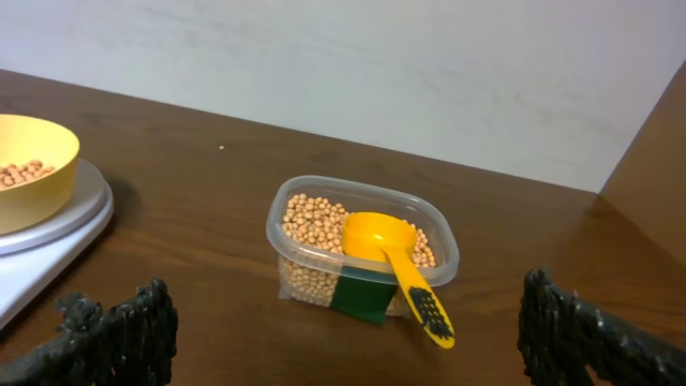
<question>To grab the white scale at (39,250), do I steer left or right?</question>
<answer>left</answer>
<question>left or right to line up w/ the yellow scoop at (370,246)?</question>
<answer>right</answer>
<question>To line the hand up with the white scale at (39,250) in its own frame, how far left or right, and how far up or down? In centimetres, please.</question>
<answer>22.9 to the left and 7.8 down</answer>
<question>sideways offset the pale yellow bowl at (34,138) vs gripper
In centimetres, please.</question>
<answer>26.8 to the left</answer>
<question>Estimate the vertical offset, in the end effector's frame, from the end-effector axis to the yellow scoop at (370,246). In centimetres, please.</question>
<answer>8.2 down</answer>
